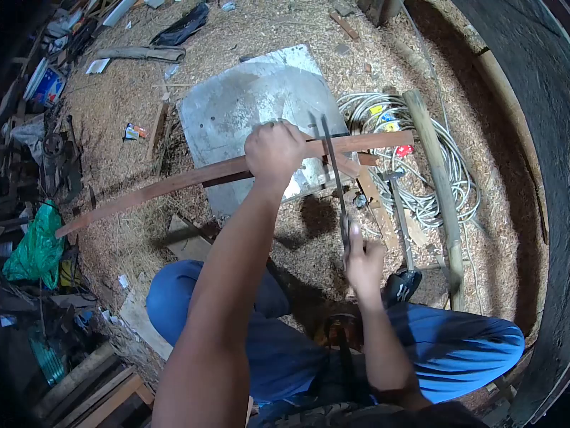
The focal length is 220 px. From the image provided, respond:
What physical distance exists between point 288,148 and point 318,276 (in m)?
0.420

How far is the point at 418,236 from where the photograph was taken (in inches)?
21.60

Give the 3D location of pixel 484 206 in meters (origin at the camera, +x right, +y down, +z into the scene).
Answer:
(0.620, -0.030, 0.474)

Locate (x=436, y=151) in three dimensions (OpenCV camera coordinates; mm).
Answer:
(373, -161, 439)

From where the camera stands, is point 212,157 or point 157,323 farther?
point 212,157

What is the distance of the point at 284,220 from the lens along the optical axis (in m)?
0.628

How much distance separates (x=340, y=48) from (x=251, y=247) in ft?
2.159

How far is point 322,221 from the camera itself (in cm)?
60.8

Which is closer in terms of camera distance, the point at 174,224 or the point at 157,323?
the point at 157,323

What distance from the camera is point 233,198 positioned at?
427 mm

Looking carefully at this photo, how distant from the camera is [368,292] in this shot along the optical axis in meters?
0.326

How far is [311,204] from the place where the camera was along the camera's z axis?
0.603m

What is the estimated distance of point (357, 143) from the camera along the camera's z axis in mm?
381

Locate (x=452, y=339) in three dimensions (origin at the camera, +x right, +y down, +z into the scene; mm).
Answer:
(341, 263, 300)

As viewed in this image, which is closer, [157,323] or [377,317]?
[157,323]

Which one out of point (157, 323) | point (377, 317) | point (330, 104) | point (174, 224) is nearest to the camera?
point (157, 323)

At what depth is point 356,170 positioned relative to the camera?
0.400 m

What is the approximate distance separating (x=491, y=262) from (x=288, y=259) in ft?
2.362

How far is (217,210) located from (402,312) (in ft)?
1.764

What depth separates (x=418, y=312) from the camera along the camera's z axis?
478 millimetres

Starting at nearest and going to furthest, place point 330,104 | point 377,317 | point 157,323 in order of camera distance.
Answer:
point 157,323, point 377,317, point 330,104

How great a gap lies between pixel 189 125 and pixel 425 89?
65.6cm

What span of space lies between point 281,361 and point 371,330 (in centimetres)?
17.2
